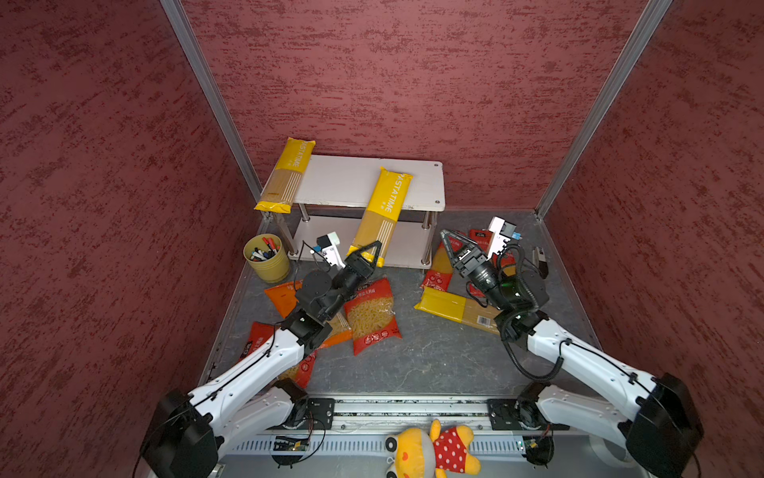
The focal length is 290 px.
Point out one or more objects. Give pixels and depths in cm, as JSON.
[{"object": "yellow pen cup", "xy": [266, 253], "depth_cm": 98.0}]
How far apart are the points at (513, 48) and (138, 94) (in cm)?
92.8
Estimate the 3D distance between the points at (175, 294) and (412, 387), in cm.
67.7
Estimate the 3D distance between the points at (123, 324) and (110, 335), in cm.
3.1
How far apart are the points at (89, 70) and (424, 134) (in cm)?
81.3
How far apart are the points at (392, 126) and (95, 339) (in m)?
0.901
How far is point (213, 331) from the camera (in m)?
0.914
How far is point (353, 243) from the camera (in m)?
0.680
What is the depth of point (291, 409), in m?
0.637
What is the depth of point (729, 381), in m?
0.575
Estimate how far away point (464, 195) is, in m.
1.206
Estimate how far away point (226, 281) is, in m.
0.991
